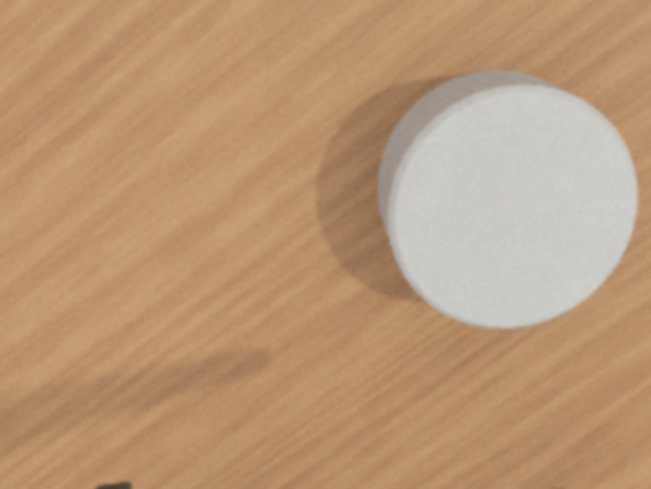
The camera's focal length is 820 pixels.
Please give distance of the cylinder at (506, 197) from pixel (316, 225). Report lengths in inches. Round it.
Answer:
2 in
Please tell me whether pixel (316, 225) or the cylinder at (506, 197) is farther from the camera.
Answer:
Pixel (316, 225)
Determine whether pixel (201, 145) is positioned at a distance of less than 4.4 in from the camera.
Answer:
No
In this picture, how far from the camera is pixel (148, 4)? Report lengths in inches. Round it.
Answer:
8 in
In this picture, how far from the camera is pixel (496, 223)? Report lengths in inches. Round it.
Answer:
7 in
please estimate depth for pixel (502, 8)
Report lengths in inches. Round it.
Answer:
8 in
